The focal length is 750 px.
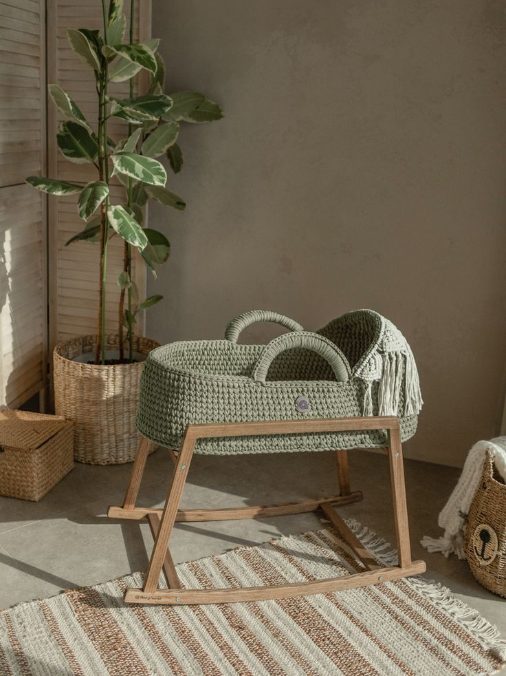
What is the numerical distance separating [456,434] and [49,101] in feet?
6.29

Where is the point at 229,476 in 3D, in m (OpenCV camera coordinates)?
(-0.08, 0.48, 2.59)

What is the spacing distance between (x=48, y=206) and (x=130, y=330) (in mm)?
601

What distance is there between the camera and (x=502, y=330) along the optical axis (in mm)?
2576

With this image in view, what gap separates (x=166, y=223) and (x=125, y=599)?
58.9 inches

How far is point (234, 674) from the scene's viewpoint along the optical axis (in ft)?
5.43

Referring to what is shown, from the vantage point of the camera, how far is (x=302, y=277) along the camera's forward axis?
2.76m

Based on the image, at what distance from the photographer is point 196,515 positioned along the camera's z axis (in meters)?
2.25

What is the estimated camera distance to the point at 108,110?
2.67 metres

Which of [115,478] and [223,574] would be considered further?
[115,478]

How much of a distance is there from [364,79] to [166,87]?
73 centimetres

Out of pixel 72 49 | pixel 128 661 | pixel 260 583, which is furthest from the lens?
pixel 72 49

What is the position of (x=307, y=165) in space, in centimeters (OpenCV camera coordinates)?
(19, -61, 266)

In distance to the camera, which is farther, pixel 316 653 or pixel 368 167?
pixel 368 167

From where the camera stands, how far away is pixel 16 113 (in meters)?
2.55

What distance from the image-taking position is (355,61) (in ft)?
8.27

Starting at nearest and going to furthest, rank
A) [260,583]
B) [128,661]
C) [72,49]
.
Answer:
[128,661]
[260,583]
[72,49]

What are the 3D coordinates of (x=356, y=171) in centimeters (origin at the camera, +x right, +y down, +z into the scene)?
(36, -58, 261)

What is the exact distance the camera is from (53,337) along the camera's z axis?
9.78 feet

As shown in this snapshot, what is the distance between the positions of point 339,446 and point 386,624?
0.45 meters

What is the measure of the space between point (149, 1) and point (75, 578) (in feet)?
6.36

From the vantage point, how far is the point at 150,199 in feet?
9.45

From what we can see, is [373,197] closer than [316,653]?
No
